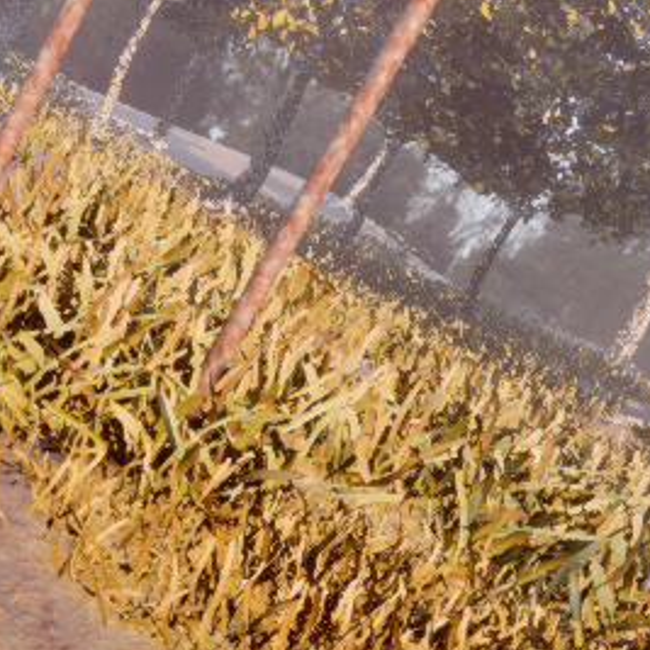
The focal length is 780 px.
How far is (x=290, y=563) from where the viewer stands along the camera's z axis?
166 inches

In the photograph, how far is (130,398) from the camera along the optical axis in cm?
555

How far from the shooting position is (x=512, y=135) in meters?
32.3

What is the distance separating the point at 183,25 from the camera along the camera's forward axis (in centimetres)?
5677

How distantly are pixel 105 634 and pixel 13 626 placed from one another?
0.44 m

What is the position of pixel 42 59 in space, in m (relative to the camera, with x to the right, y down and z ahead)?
(-2.00, -1.86, 5.18)

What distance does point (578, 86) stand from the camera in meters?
36.8

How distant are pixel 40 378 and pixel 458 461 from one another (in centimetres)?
500

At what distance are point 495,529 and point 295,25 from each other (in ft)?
167

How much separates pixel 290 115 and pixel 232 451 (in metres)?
46.0

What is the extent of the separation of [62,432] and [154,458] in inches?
27.3

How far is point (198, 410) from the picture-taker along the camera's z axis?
538 cm

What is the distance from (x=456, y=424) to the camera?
26.7 ft

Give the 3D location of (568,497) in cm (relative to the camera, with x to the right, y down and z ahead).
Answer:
(275, 202, 974)

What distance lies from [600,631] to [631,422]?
29173mm

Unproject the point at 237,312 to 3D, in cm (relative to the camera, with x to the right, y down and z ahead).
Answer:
(-63, -9, 529)

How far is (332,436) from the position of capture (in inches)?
257

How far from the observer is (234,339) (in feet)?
17.4
